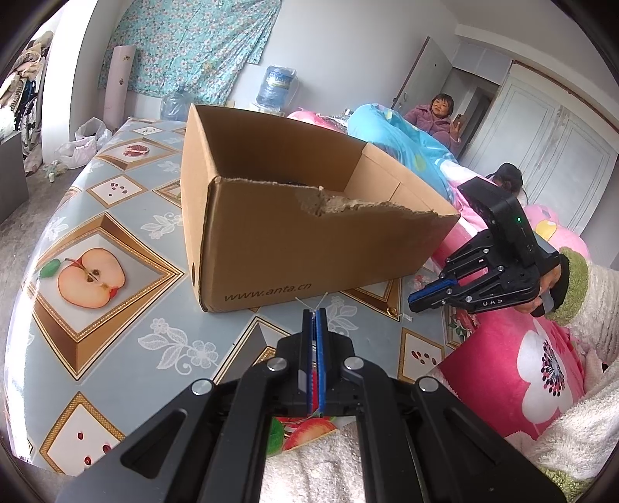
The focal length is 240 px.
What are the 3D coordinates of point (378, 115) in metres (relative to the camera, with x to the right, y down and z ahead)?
(0.202, -0.427, 0.587)

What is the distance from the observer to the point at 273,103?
166.8 cm

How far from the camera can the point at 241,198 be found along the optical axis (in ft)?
0.36

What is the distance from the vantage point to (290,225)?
138 millimetres

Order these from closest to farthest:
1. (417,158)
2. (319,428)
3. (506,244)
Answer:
(319,428) → (506,244) → (417,158)

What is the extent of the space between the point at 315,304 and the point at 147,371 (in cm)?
15.6

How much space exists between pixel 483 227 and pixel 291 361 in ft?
2.33

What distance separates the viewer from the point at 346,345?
93 millimetres

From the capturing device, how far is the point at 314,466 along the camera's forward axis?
0.12 meters

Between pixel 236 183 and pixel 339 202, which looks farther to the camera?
pixel 339 202

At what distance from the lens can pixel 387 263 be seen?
0.25 metres

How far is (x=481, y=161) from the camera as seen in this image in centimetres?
200.1

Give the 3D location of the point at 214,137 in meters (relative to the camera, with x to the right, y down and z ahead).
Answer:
(-0.122, -0.159, 0.259)

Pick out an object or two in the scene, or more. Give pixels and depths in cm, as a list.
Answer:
- fruit-print tabletop [128, 337]: 12.6 cm

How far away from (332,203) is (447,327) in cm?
24.4

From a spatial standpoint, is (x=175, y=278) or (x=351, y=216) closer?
(x=351, y=216)

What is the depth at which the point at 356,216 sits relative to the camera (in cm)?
15.9

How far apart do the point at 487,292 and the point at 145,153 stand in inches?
20.34
